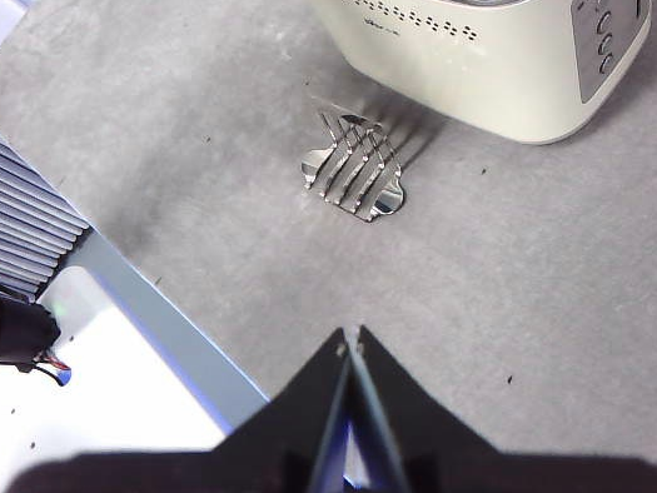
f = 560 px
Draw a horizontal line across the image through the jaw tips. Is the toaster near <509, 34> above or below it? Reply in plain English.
In the image, the toaster near <509, 34> is above the jaw tips.

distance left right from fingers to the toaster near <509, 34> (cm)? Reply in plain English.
Laterally, the toaster near <509, 34> lies away from the gripper tips by 8.8 cm right.

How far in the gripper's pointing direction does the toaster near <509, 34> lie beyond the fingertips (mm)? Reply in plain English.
The gripper's remaining advance to be level with the toaster near <509, 34> is 231 mm.

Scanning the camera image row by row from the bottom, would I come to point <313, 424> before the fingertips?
Yes.

